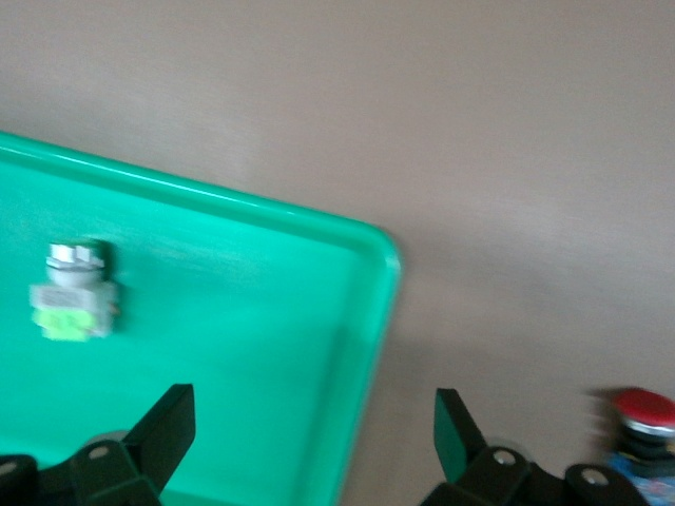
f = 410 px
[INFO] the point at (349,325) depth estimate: 28.8 centimeters
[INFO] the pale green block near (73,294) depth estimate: 25.5 centimeters
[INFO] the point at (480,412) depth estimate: 30.4 centimeters
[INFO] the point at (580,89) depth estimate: 26.8 centimeters
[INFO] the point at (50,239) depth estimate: 27.9 centimeters
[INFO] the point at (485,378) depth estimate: 30.0 centimeters
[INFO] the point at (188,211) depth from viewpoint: 27.6 centimeters
